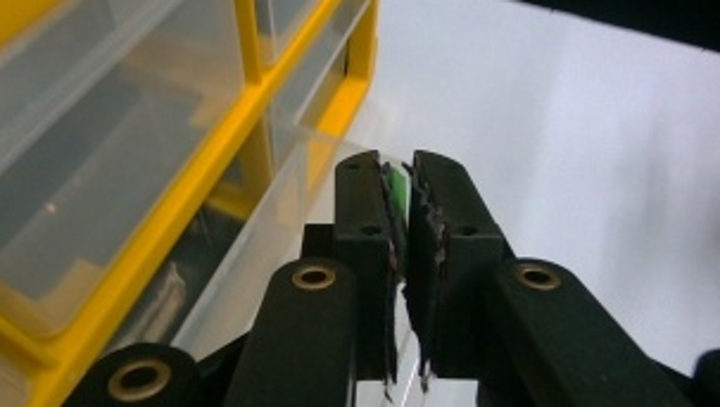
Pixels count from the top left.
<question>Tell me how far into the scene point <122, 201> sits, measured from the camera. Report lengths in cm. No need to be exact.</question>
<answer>15 centimetres</answer>
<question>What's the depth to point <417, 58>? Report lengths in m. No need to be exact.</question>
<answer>0.40 metres</answer>
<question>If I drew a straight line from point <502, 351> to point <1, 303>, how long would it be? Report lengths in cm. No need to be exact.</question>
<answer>11 centimetres</answer>
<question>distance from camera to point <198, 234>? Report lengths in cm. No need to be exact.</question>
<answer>30 centimetres</answer>
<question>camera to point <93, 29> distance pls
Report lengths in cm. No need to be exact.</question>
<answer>10 centimetres</answer>
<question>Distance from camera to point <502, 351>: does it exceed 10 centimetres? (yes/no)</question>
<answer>no</answer>
